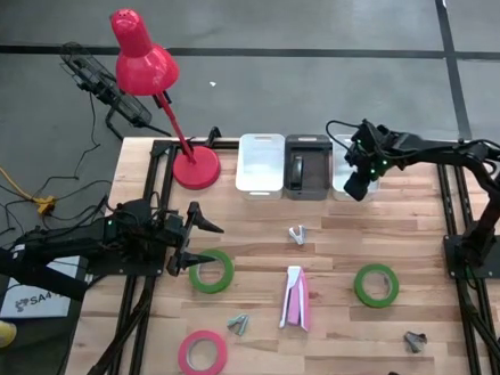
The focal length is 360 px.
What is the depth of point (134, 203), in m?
0.797
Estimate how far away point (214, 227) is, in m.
0.894
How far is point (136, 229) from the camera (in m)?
0.810
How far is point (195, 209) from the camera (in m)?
0.887
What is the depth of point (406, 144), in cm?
84.3
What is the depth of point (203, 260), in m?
0.854
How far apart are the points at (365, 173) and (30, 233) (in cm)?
84.1
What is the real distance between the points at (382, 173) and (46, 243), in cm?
83.7
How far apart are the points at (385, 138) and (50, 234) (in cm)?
83.3
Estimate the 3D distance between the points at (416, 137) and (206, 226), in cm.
54.6
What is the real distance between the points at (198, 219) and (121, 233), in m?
0.174
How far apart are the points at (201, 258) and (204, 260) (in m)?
0.010
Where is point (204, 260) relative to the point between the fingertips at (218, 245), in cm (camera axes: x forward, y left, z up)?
-2.8, 2.6, -3.2
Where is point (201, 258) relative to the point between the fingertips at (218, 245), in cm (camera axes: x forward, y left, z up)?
-3.0, 3.4, -2.6
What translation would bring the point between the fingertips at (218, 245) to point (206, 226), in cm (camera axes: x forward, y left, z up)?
1.4, 3.1, 4.6
